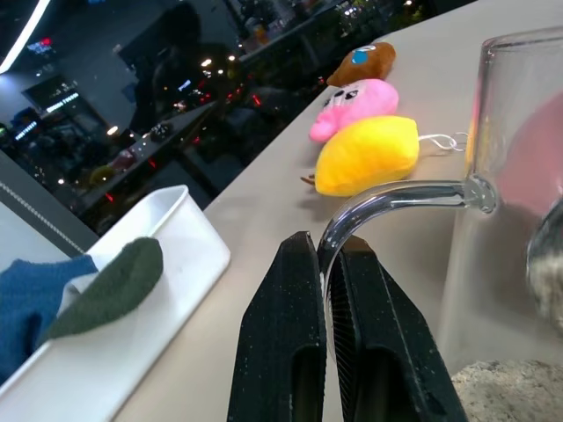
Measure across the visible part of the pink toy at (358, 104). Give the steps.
True size ≈ 9.2 cm
Opposite edges: (315, 122), (395, 89)
Apparent size = √((395 - 315)² + (122 - 89)²) = 87 px
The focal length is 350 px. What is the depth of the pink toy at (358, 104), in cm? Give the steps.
Distance = focal length · true size / apparent size = 350 · 9.2 / 87 = 37.0 cm
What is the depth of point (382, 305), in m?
0.07
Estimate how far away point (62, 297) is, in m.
0.27
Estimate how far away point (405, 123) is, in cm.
29.2
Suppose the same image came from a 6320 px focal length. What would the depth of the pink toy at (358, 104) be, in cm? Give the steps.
Distance = focal length · true size / apparent size = 6320 · 9.2 / 87 = 668.3 cm
